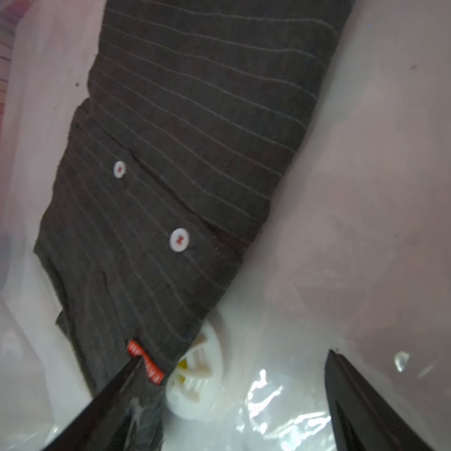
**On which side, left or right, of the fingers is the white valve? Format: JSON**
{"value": "left"}

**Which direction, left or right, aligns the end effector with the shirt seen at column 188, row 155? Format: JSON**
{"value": "left"}

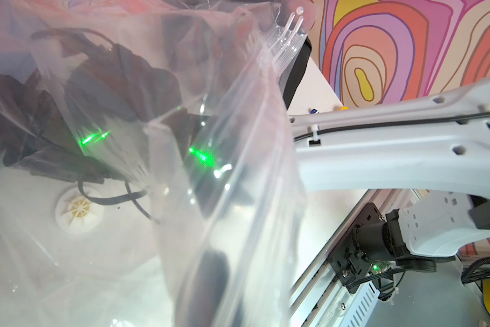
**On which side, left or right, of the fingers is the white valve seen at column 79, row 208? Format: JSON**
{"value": "left"}

